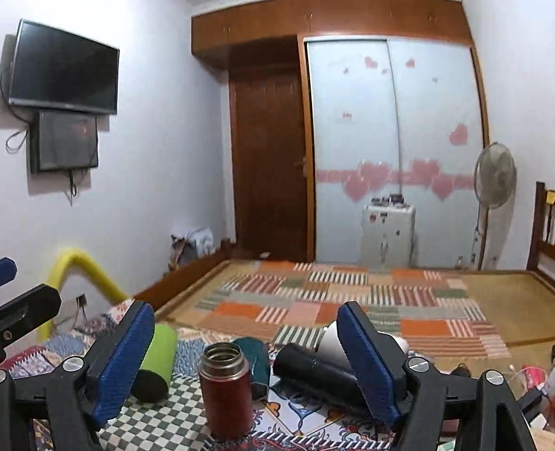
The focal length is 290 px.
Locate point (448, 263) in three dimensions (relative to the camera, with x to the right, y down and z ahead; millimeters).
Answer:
(1432, 301, 2090)

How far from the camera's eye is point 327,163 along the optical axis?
2.25m

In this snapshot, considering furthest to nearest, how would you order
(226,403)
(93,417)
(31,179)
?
(31,179) → (226,403) → (93,417)

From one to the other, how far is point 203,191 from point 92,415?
8.875ft

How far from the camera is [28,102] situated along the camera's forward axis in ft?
2.66

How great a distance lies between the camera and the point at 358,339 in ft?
0.33

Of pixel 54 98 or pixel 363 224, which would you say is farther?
pixel 363 224

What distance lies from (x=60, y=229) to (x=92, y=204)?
256mm

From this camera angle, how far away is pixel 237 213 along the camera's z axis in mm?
3161

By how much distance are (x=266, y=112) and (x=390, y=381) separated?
306.4cm

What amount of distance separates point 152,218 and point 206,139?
1.11 meters

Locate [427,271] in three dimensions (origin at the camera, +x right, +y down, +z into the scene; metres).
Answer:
(0.807, 0.234, 1.386)

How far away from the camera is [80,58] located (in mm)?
1049

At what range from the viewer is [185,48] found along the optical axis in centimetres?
216.9

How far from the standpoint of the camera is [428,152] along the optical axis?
200.7cm

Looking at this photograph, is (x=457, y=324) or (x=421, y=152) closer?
(x=457, y=324)

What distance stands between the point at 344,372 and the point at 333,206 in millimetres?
2018

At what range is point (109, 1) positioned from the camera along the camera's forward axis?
1.21 m

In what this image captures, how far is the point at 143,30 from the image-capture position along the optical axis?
1.59 metres

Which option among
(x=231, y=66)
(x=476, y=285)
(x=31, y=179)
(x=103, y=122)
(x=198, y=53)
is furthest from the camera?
(x=231, y=66)

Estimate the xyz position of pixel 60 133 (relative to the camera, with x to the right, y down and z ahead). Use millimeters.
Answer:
(-996, -447, 1026)

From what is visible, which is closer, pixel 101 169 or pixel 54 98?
pixel 54 98

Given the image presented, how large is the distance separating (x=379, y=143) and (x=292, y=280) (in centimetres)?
139.0
